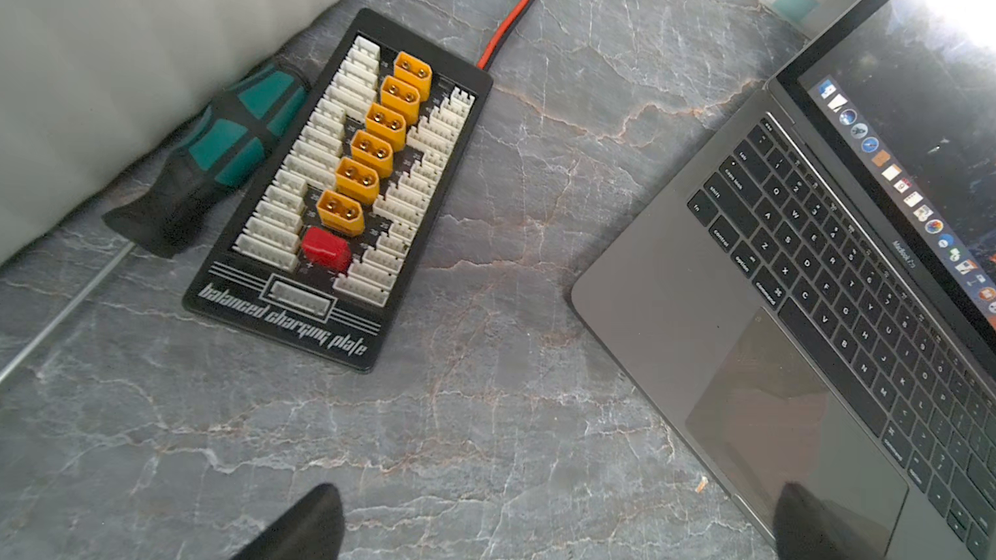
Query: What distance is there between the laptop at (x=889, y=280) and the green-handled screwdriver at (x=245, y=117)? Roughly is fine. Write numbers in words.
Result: thirty-seven centimetres
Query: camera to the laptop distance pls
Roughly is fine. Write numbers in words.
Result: thirty centimetres
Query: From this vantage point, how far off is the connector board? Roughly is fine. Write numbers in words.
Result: seventeen centimetres
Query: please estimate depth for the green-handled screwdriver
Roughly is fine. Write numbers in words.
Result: seventeen centimetres
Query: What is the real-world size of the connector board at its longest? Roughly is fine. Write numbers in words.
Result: fourteen centimetres
